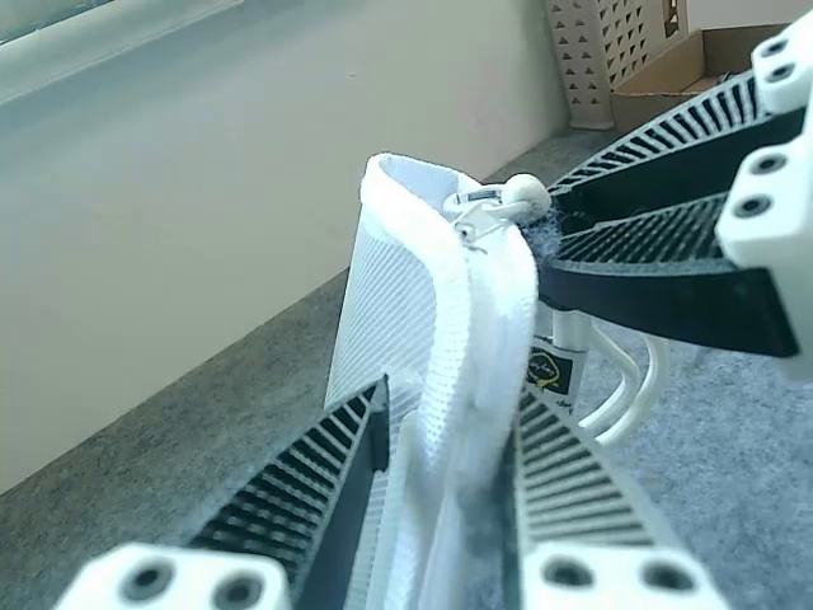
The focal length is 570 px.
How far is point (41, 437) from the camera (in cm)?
46.3
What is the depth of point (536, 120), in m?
0.637
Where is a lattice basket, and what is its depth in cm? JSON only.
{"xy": [605, 38], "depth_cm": 54.9}
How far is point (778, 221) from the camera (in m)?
0.088
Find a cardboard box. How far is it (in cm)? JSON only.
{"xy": [706, 56], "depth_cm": 61.3}
